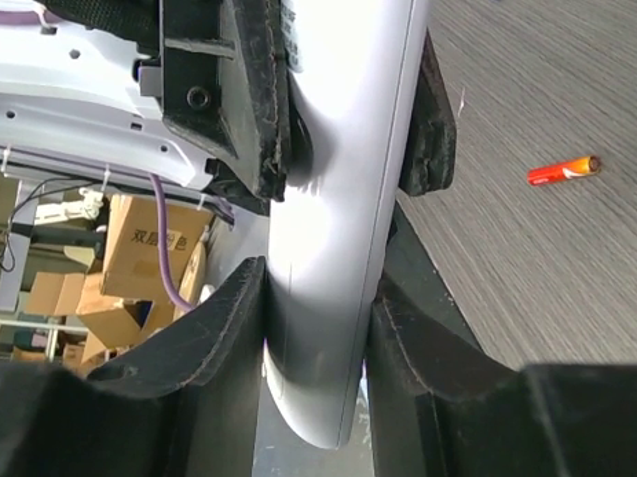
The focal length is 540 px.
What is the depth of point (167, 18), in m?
0.147
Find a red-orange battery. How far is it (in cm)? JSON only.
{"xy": [588, 165], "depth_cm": 29.1}
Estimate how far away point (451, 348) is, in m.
0.085
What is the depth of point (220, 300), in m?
0.107
